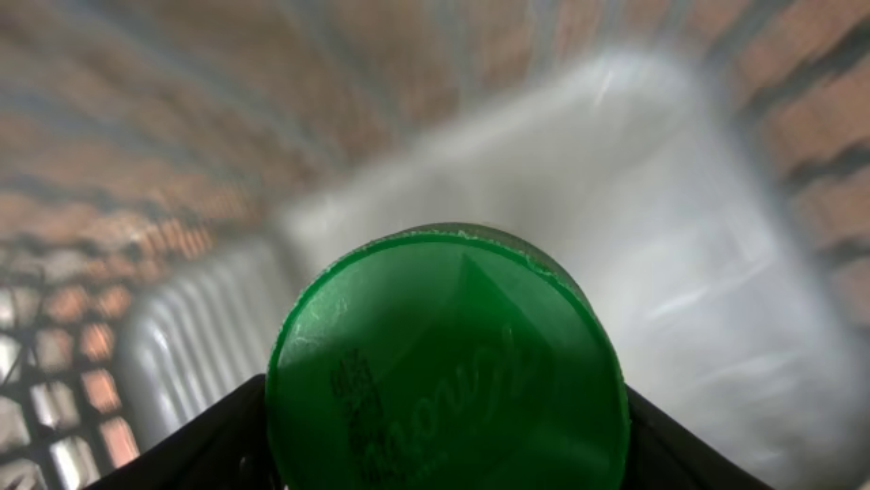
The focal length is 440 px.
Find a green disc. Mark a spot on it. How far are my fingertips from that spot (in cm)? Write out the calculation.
Where the fingertips would meet: pixel (432, 403), depth ≈ 9.5 cm
Green disc: pixel (445, 387), depth ≈ 7.9 cm
Forward = object depth − fingertip depth = 7.9 − 9.5 = -1.6 cm
Right of the fingertips ≈ 0.2 cm
Down from the fingertips ≈ -0.8 cm
Straight-line distance = √(forward² + right² + down²) = √((-1.6)² + 0.2² + (-0.8)²) = 1.8 cm
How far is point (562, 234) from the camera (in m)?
0.222
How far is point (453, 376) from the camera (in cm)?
7.9
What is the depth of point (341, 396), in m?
0.081
